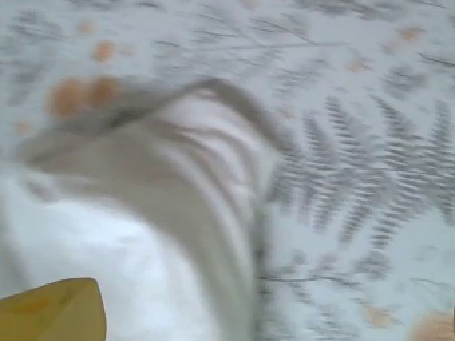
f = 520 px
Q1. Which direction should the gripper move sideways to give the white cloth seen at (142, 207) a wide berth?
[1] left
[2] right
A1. 2

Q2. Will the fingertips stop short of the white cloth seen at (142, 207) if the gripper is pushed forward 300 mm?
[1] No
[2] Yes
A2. 1

